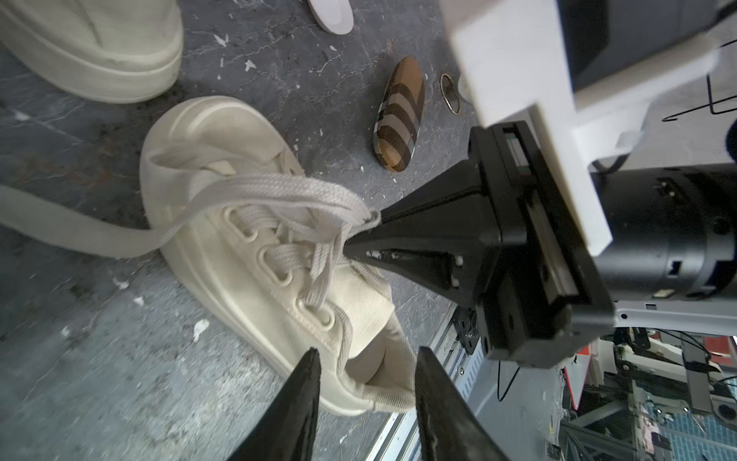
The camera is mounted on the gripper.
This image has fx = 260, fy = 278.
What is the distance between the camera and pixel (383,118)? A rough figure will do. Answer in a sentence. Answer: From the viewpoint of this photo, pixel (383,118) is 30 centimeters away.
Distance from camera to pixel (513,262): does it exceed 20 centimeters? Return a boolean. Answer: false
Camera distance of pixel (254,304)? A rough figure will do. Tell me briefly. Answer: The distance between the lens and pixel (254,304) is 15 centimeters.
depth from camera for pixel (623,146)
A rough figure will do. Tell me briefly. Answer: In camera coordinates, pixel (623,146) has a depth of 8 centimeters.
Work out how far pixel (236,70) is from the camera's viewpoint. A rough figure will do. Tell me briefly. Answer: Pixel (236,70) sits 21 centimeters from the camera.
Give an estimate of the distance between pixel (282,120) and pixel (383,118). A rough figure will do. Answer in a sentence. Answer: A straight line from pixel (282,120) to pixel (383,118) would be 12 centimeters long.
